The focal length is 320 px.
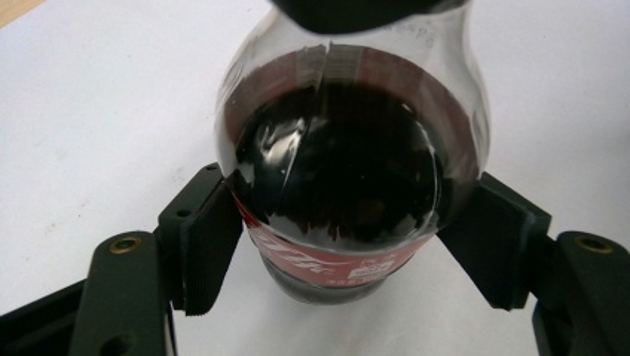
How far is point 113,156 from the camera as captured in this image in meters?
0.206

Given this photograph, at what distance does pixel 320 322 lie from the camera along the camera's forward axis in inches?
6.55

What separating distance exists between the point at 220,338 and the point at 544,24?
0.339 metres

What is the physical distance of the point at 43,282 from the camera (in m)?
0.172

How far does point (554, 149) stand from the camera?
213mm

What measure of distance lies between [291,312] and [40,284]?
136mm

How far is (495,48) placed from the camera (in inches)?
10.05

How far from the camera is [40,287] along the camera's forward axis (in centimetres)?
17.1

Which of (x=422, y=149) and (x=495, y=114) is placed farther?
(x=495, y=114)

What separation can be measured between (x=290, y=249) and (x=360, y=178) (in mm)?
25

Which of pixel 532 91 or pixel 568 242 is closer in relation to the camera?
pixel 568 242

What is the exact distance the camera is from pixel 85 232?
0.605 ft

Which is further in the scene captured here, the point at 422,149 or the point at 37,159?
the point at 37,159

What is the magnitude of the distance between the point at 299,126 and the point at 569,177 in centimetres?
21.6

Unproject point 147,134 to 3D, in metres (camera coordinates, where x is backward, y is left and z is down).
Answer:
(-0.215, 0.111, -0.029)

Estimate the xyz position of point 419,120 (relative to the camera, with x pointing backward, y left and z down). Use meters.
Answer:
(-0.069, -0.023, -0.012)

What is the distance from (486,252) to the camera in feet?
0.281

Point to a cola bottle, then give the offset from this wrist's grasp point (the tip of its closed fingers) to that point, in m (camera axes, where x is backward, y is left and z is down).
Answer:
[349, 162], offset (0.047, 0.003, -0.010)
